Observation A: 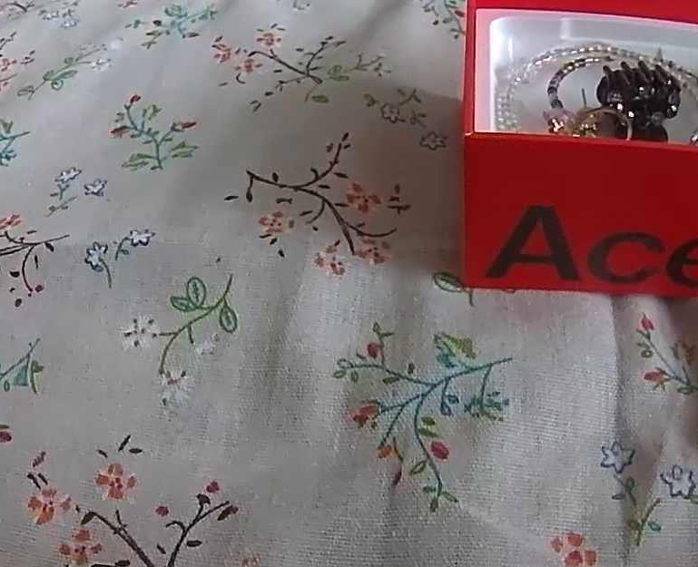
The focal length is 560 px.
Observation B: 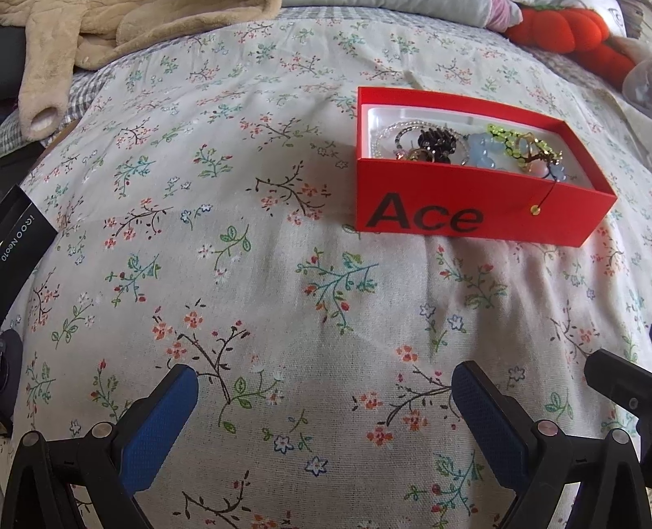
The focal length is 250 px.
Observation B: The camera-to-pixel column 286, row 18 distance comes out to 36.5 centimeters.
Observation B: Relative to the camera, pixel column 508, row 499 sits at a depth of 9.4 centimeters.
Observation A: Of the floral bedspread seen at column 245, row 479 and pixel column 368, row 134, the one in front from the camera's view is the floral bedspread seen at column 245, row 479.
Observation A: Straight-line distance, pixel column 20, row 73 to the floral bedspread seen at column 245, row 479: 25.0 centimeters.
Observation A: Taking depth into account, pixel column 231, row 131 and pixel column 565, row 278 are 13.5 centimeters apart.
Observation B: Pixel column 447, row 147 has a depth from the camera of 16.3 centimeters.
